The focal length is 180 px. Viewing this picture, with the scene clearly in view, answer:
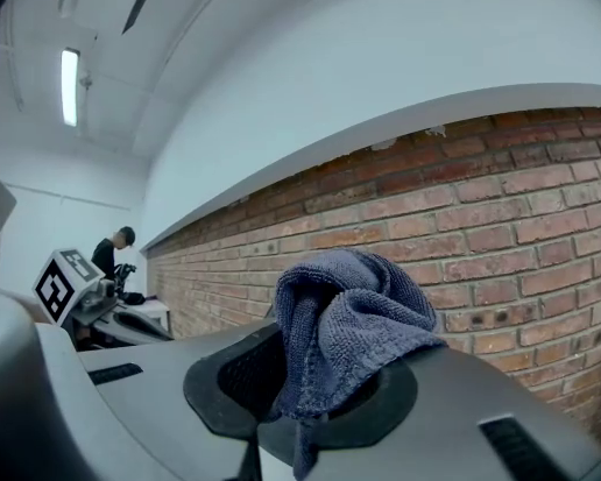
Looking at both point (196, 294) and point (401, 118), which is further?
point (196, 294)

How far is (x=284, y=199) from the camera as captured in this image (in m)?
0.640

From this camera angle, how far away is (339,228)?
50.1 cm

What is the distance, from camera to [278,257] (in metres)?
0.629

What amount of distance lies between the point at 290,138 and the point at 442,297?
0.568 m

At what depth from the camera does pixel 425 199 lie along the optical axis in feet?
1.207

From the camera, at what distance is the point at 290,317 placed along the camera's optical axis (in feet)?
0.289

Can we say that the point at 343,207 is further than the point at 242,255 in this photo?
No

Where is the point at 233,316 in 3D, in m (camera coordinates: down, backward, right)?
(0.354, -0.764, -0.311)

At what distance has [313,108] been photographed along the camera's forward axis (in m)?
0.423

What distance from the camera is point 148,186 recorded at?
7.903 feet

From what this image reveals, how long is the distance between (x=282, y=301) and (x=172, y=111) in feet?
10.085

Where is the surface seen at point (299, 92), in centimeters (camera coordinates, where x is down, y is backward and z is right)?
(-48.0, -46.7, -0.3)

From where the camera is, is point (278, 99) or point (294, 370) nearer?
point (294, 370)

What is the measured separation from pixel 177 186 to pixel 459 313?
1.605m

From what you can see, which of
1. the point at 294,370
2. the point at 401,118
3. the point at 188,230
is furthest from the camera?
the point at 188,230

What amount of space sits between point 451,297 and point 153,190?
118.19 inches

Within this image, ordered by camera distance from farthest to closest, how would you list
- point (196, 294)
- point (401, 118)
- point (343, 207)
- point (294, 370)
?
point (196, 294) → point (343, 207) → point (401, 118) → point (294, 370)

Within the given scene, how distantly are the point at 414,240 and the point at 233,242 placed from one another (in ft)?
2.407

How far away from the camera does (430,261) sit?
1.160ft

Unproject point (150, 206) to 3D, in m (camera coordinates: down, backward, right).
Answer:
(-0.430, -1.923, -2.000)

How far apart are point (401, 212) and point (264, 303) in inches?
21.74

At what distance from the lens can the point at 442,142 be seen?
13.40 inches
